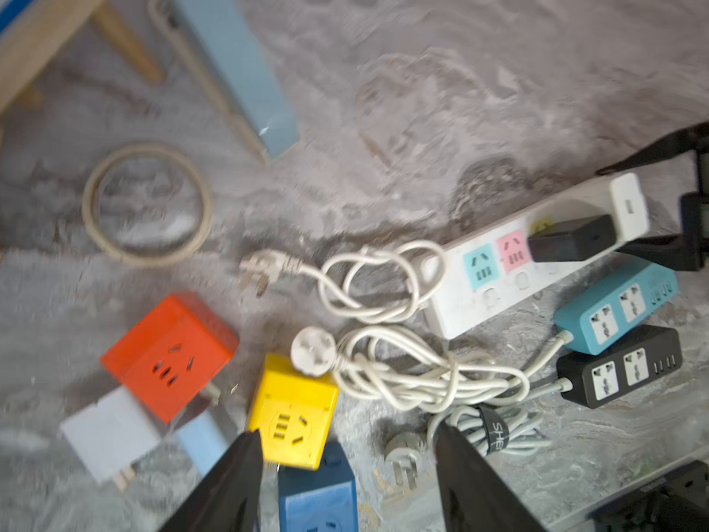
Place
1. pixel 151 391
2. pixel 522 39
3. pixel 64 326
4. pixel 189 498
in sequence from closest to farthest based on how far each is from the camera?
1. pixel 189 498
2. pixel 151 391
3. pixel 64 326
4. pixel 522 39

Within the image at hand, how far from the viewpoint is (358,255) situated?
0.27 m

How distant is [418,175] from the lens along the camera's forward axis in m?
0.32

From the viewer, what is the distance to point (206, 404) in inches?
8.93

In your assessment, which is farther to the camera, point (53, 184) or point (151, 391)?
point (53, 184)

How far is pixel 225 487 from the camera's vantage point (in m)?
0.07

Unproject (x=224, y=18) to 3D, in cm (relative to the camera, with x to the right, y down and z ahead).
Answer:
(-8.6, -15.2, 19.8)

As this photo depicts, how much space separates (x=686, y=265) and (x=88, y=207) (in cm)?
53.7

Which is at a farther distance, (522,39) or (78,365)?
(522,39)

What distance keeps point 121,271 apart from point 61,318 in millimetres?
53

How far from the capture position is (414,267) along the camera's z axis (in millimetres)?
289

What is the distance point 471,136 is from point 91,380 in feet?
1.36

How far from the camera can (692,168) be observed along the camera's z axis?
431mm

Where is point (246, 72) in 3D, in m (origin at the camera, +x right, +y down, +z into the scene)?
(-0.077, -0.127, 0.211)

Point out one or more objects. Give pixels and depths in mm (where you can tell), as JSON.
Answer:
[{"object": "tape ring", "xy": [147, 202]}, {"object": "white power strip", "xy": [496, 280], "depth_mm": 301}, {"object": "yellow cube", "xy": [292, 409], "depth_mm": 217}, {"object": "black plug", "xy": [571, 237], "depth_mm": 267}]

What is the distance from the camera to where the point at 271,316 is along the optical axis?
0.893 ft

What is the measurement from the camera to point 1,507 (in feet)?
0.70

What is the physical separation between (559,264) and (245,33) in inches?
13.76
